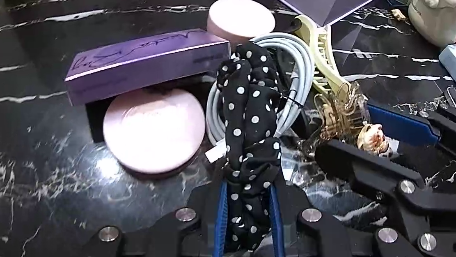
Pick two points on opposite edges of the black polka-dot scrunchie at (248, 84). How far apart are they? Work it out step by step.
True size ~ 2.3 cm
Edges: (226, 147), (280, 144)
Size in the image = sqrt((280 - 226)**2 + (147 - 144)**2) = 54 px
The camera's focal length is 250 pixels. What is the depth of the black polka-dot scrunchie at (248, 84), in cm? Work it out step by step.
Depth = focal length * true size / size in the image = 250 * 2.3 / 54 = 10.6 cm
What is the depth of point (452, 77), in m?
0.266
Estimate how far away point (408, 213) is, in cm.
7.5
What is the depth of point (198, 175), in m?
0.126
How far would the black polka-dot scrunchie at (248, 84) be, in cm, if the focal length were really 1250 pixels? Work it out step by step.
Depth = focal length * true size / size in the image = 1250 * 2.3 / 54 = 53.2 cm
